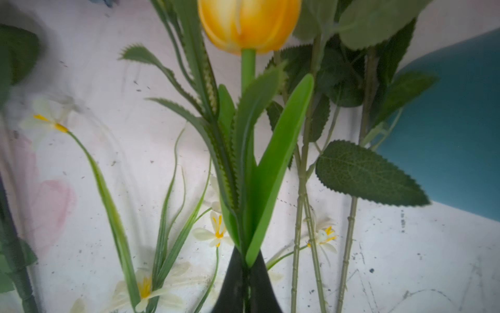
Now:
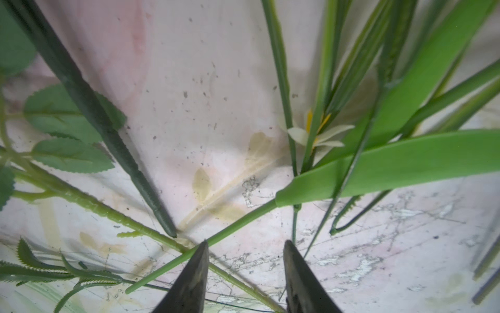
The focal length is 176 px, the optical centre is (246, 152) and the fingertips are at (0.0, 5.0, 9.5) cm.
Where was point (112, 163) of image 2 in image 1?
[13, 289]
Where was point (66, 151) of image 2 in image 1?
out of view
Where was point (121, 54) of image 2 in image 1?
[47, 225]
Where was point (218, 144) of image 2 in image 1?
[95, 284]
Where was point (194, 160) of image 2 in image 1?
[76, 292]
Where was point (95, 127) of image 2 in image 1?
[8, 263]
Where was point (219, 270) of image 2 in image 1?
out of view
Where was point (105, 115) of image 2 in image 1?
[21, 256]
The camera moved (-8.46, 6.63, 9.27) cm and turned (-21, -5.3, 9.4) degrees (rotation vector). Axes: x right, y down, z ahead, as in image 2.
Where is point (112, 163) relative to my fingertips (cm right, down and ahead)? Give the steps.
In image 1: (13, 289)
Lens distortion: small, but non-square pixels can throw off triangulation
Depth by eye ≈ 10.9 cm
Right of the camera = (x - centre x) * depth / focal length = (112 - 246) * 10.9 / 176 = -8.3 cm
Down from the camera = (y - centre y) * depth / focal length = (163 - 152) * 10.9 / 176 = 0.7 cm
From the fingertips = (right, down, depth) - fingertips = (-8.3, 0.7, 10.9) - (0.0, 5.0, 9.5) = (-8.3, -4.3, 1.4) cm
Between the fingers? no
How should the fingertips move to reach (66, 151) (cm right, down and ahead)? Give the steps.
In image 1: out of view, so can't triangulate
Depth by eye ≈ 9.4 cm
Right of the camera = (x - centre x) * depth / focal length = (66 - 246) * 9.4 / 176 = -9.6 cm
Down from the camera = (y - centre y) * depth / focal length = (151 - 152) * 9.4 / 176 = -0.1 cm
From the fingertips = (right, down, depth) - fingertips = (-9.6, -0.1, 9.4) - (0.0, 5.0, 9.5) = (-9.6, -5.1, -0.1) cm
Between the fingers? no
